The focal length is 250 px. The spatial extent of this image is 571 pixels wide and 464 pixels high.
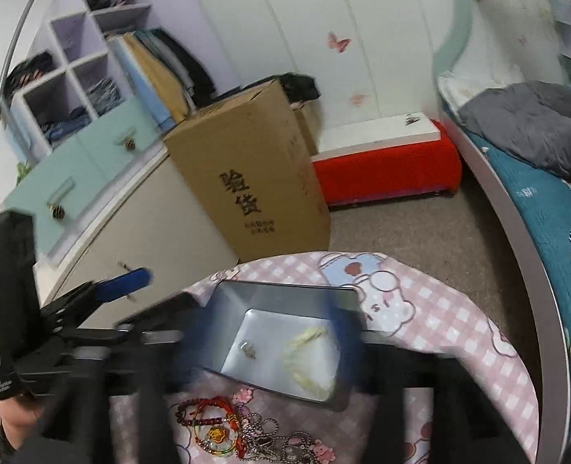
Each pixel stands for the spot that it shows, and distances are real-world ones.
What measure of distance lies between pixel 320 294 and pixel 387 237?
108.4 cm

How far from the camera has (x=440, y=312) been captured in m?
0.20

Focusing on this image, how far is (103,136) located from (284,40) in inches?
40.61

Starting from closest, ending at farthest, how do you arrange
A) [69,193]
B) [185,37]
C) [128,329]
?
[128,329]
[69,193]
[185,37]

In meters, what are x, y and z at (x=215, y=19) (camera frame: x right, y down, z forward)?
(-0.374, -1.200, 0.999)

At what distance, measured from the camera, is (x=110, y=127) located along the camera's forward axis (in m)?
0.75

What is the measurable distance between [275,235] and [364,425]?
3.217 ft

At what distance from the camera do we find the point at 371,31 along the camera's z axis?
0.94m

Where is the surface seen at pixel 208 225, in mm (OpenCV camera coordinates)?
(-358, -31, 1132)

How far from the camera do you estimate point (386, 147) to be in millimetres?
1115

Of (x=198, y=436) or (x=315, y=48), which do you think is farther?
(x=315, y=48)

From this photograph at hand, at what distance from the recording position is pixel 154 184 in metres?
0.86

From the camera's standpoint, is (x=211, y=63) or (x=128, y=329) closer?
(x=128, y=329)

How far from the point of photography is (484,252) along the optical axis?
2.874 ft

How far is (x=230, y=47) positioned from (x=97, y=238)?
122.0 cm

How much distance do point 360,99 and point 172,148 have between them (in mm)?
1042

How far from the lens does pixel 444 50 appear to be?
0.87m

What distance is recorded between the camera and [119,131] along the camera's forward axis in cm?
79.2

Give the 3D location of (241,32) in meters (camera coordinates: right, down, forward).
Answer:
(-0.227, -1.106, 1.061)

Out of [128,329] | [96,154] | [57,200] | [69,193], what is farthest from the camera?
[96,154]

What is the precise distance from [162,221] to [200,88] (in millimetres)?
763

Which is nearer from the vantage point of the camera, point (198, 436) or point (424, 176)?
point (198, 436)

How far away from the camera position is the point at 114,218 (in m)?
0.70
